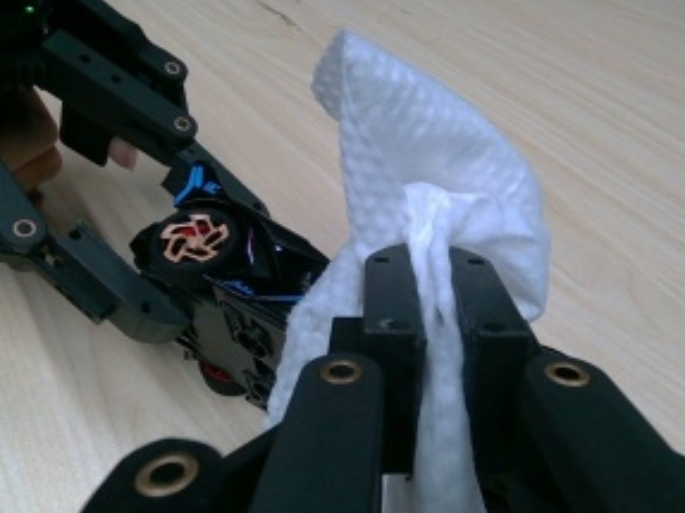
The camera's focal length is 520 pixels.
Input: The car at pixel [227, 287] is how far from the camera? Answer in a sentence.
Output: From the lens, the car at pixel [227, 287] is about 5.3 in away.
Input: Let me know whether the white wipe at pixel [428, 132] is farther from the camera than 10 in. Return a boolean.
Output: false
Input: distance camera the spot at [211, 13]
Answer in a sentence.
Output: From where the picture was taken, the spot at [211, 13] is about 14.2 in away.
Input: Find the distance between the spot at [392, 485] and the camera. Answer in a sentence.
Output: The depth of the spot at [392, 485] is 3.2 in.
Input: How far away from the viewer does the spot at [681, 399] sit? Answer in a sentence.
Output: The z-distance from the camera to the spot at [681, 399] is 6.8 in.
Input: How far away from the viewer does the spot at [3, 115] sit? Answer in a sentence.
Output: Measured from the camera, the spot at [3, 115] is 7.1 in away.
Input: If you stretched a string from the car at pixel [227, 287] straight to the white wipe at pixel [428, 132], how long would it be? Answer in a sentence.
Output: The estimated distance from the white wipe at pixel [428, 132] to the car at pixel [227, 287] is 2.5 in.
